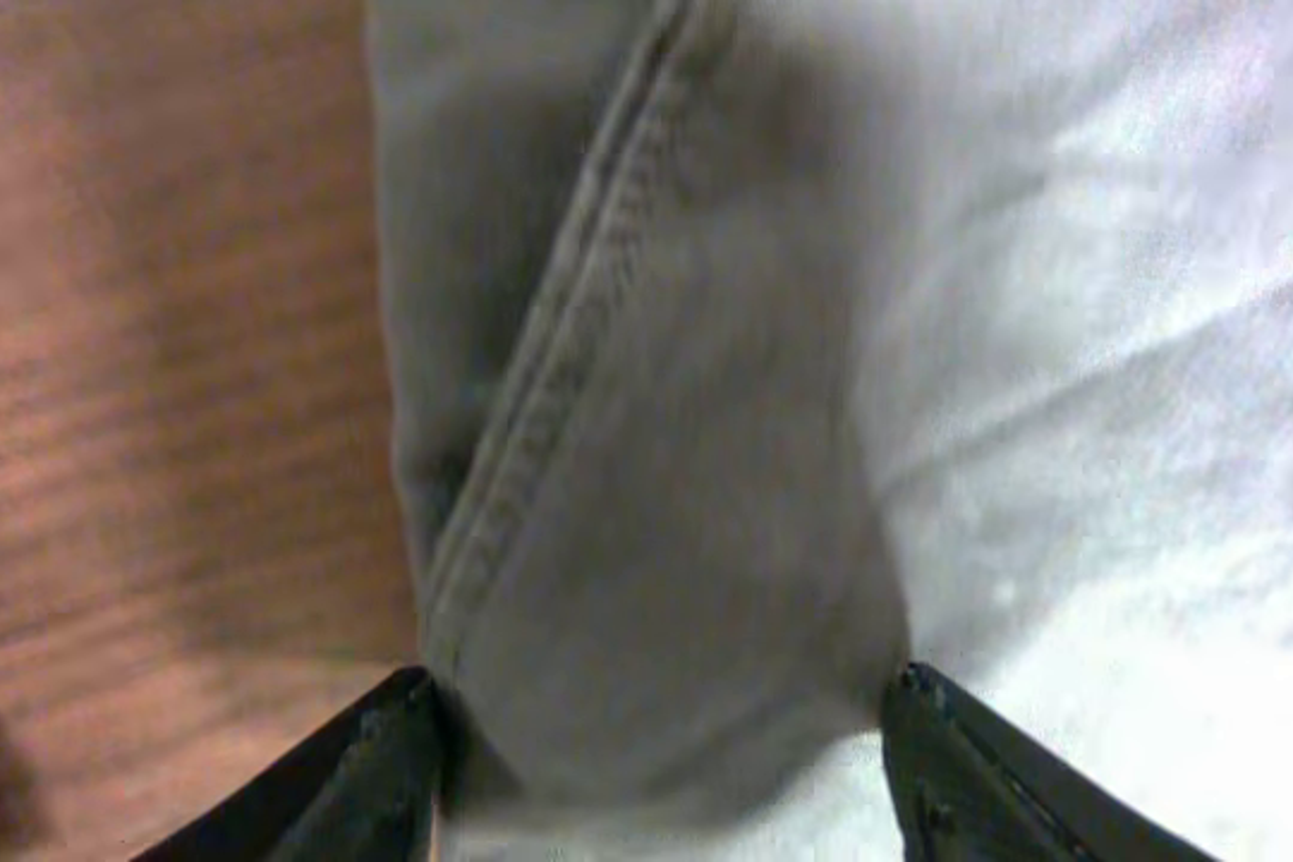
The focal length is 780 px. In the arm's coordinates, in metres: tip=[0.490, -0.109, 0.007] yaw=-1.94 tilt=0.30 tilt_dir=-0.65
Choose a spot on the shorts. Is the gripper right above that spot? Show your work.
Shorts: at (686, 480)
Going straight down, the gripper lands at: (652, 666)
Offset right in the image ≈ 0.004 m
Offset up in the image ≈ 0.026 m
Image right, in the arm's axes = (cos(yaw), sin(yaw)) = (cos(-1.94), sin(-1.94)) = (-0.361, -0.933)
Image up, in the arm's axes = (-sin(yaw), cos(yaw)) = (0.933, -0.361)
Move = offset right × image right + offset up × image up = 0.004 × (-0.361, -0.933) + 0.026 × (0.933, -0.361) = (0.023, -0.013) m
Target = tip + move = (0.490, -0.109) + (0.023, -0.013) = (0.513, -0.122) m
Length of the move = √(0.023² + (-0.013)²) = 0.026 m
Lined up (within 0.02 m)? 0.026 ≥ 0.02, so no
